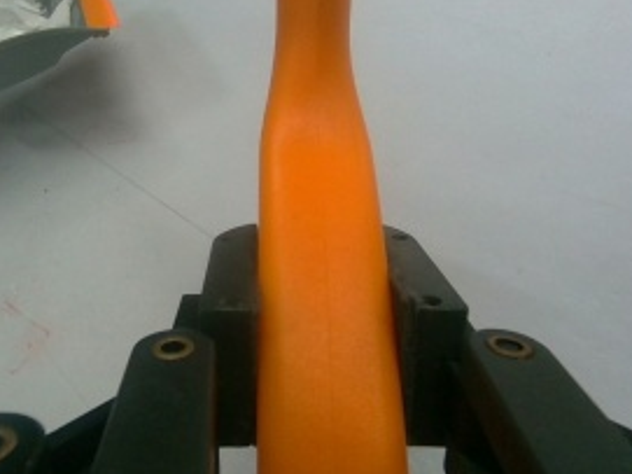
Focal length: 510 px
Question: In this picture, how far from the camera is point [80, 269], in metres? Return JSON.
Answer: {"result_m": 0.248}

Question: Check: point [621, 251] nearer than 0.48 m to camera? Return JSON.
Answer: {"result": true}

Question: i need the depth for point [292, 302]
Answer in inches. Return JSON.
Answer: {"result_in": 3.3}

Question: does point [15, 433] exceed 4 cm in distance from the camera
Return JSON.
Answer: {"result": true}

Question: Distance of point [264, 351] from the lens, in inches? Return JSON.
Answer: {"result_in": 3.2}

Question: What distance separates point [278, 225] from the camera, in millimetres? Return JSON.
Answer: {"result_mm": 92}

